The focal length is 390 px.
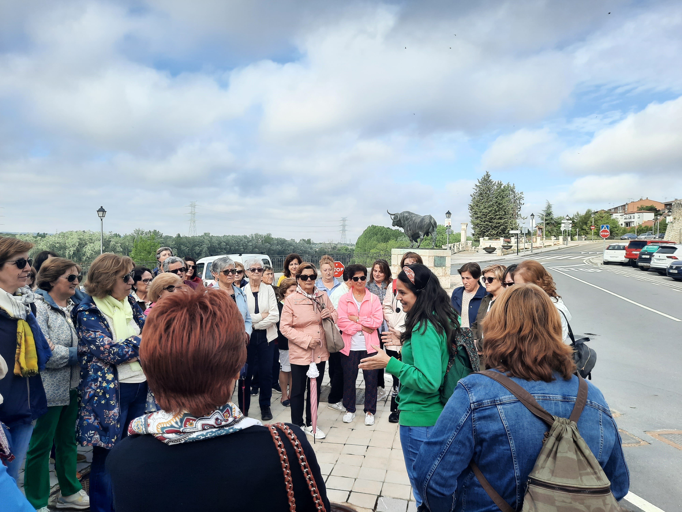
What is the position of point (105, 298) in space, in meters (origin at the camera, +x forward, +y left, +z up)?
(3.03, 1.81, -0.32)

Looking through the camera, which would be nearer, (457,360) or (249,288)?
(457,360)

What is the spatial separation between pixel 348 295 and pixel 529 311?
12.1ft

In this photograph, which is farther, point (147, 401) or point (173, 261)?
point (173, 261)

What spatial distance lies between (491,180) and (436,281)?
67.5 m

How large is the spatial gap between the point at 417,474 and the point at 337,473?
2212 mm

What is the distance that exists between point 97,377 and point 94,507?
0.92m

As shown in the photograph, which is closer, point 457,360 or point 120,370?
point 457,360

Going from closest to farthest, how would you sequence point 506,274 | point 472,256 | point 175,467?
point 175,467, point 506,274, point 472,256

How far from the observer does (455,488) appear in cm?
158

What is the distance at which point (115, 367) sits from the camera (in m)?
2.89

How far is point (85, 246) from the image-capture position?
83.3ft

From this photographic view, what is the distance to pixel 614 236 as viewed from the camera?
261ft

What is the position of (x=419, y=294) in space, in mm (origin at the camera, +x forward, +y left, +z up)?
(2535, -506, -246)

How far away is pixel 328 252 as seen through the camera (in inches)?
952

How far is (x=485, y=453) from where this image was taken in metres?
1.53

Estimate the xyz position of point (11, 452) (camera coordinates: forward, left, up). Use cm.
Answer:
(210, 176, -105)

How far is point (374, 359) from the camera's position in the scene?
2375 millimetres

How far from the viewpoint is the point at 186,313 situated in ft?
3.99

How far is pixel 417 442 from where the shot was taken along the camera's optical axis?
2.34 m

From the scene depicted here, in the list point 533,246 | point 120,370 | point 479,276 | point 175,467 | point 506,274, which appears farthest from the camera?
point 533,246

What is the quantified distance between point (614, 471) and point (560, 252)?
5332cm

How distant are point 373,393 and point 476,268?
2.07 meters
